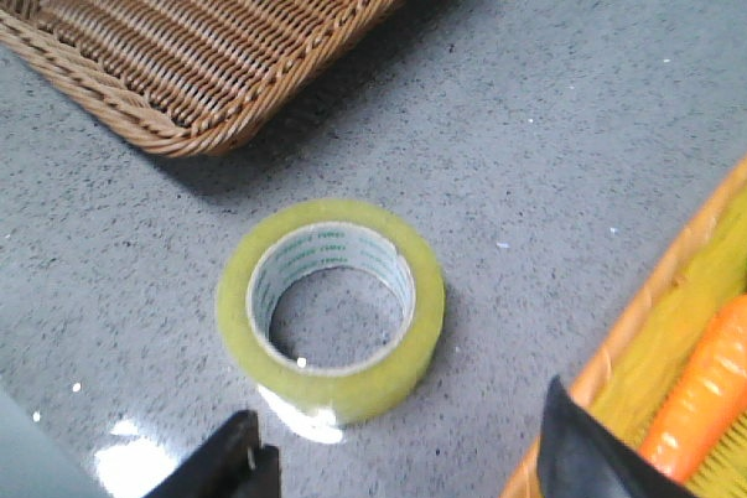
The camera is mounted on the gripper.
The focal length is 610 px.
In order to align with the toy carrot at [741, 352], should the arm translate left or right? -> right
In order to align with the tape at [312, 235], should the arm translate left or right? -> left
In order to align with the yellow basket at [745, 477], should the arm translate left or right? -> right
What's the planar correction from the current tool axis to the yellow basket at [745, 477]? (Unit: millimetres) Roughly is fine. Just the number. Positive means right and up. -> 170, -126
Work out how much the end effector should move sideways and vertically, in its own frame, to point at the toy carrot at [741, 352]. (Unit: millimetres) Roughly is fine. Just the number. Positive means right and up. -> 163, -64
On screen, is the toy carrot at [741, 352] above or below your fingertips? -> above
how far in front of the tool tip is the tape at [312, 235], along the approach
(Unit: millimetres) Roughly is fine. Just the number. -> 206
